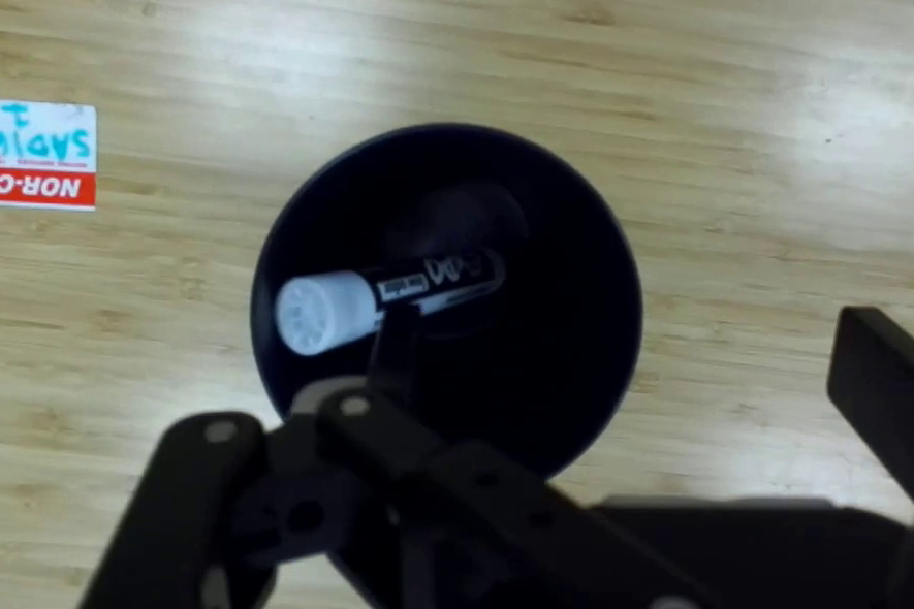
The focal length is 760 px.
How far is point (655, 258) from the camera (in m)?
0.292
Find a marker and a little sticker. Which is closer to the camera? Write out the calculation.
Marker: at (407, 284), depth ≈ 20.1 cm
Little sticker: at (25, 154), depth ≈ 27.3 cm
Compare the depths: 20.1 < 27.3
Closer: marker
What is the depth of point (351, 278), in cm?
18.7
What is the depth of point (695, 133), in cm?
28.7
